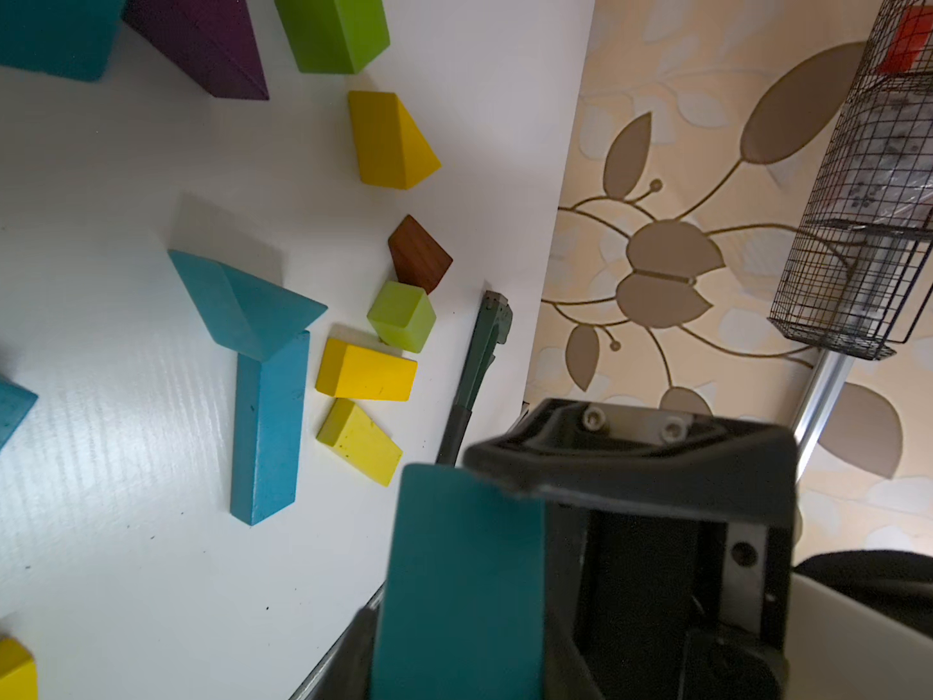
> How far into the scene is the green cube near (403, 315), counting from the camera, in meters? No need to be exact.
0.27 m
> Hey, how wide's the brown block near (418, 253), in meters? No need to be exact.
0.04 m
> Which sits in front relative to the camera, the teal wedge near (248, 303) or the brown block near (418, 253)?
The teal wedge
